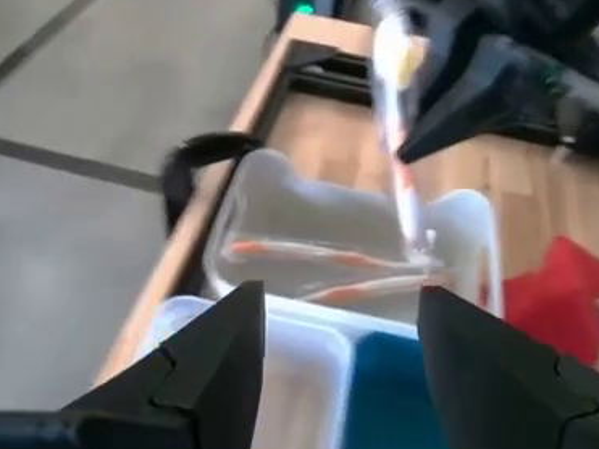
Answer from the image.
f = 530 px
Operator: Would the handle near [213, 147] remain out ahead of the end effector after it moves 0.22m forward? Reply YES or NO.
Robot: YES.
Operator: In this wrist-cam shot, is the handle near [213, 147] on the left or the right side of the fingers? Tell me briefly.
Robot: Left!
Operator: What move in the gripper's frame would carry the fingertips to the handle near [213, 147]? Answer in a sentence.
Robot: It's 0.087m to the left, 0.040m down and 0.375m forward.
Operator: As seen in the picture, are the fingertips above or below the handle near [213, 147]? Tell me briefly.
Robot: In the picture, the fingertips are below the handle near [213, 147].
